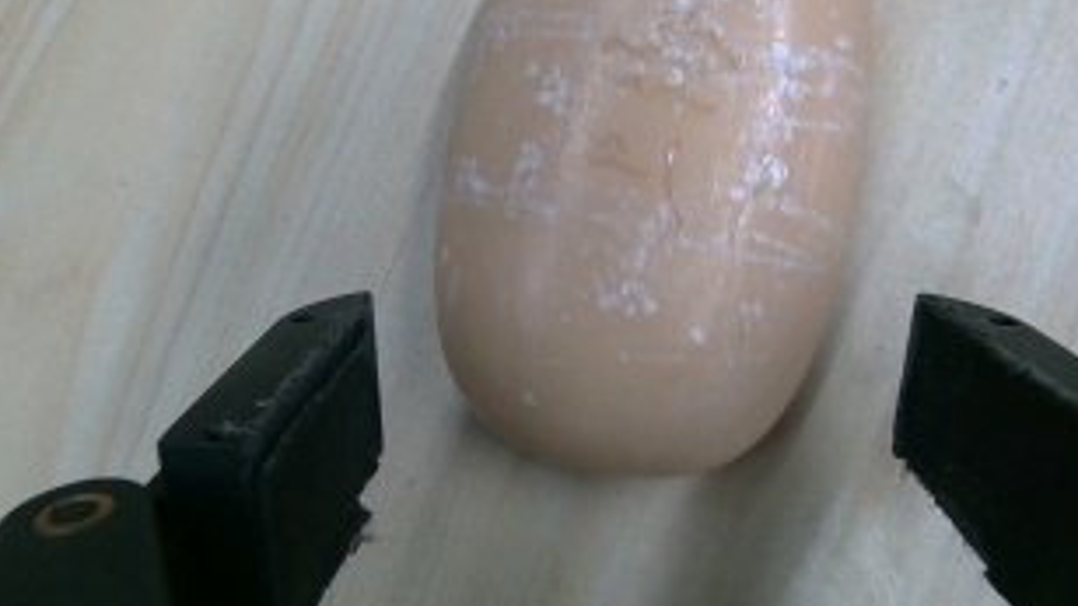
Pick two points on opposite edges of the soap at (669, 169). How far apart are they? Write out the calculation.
Actual span ~ 5.6 cm
Opposite edges: (455, 122), (851, 209)
Span in the image = sqrt((851 - 455)**2 + (209 - 122)**2) = 405 px
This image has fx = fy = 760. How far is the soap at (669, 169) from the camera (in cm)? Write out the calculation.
Distance from the camera = focal length * actual span / span in the image = 760 * 5.6 / 405 = 10.5 cm
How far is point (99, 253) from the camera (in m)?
0.131
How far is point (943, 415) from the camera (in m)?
0.087
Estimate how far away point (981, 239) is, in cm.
12.0
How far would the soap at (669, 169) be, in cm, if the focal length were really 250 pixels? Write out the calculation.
Distance from the camera = focal length * actual span / span in the image = 250 * 5.6 / 405 = 3.5 cm
